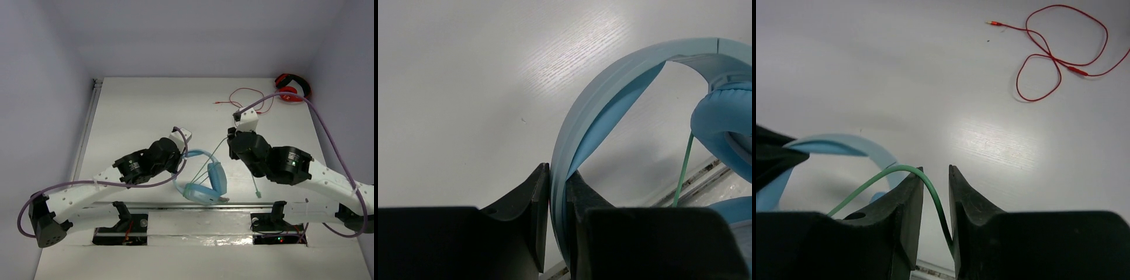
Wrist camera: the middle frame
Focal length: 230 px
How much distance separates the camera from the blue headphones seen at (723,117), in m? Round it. Roughly 0.14 metres
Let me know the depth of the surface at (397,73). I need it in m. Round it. Roughly 0.31 metres
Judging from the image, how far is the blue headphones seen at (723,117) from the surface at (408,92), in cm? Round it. Roughly 36 centimetres
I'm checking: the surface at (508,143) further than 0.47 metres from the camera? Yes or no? No
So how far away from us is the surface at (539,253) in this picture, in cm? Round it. Roughly 9 centimetres
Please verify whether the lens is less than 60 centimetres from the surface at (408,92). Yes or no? Yes
